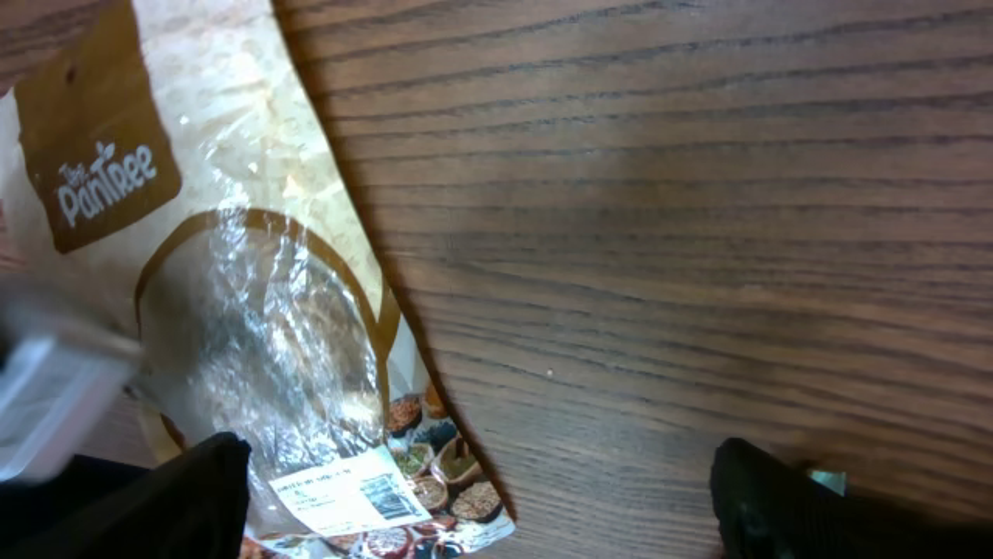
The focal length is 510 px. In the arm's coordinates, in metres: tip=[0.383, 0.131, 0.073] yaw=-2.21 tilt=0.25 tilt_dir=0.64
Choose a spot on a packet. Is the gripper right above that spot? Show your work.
Packet: at (180, 211)
Spot straight below the gripper: (550, 301)
Gap right in the picture ≈ -0.122 m
Gap up in the picture ≈ 0.027 m
Picture right, in the arm's axes = (cos(yaw), sin(yaw)) = (cos(-2.21), sin(-2.21)) = (-0.597, -0.803)
Picture up, in the arm's axes = (-sin(yaw), cos(yaw)) = (0.803, -0.597)
Move = gap right × picture right + gap up × picture up = -0.122 × (-0.597, -0.803) + 0.027 × (0.803, -0.597) = (0.095, 0.082) m
New position = tip + move = (0.383, 0.131) + (0.095, 0.082) = (0.478, 0.213) m
Length of the move = √(0.095² + 0.082²) = 0.125 m
Lined up (within 0.02 m)? 0.125 ≥ 0.02, so no
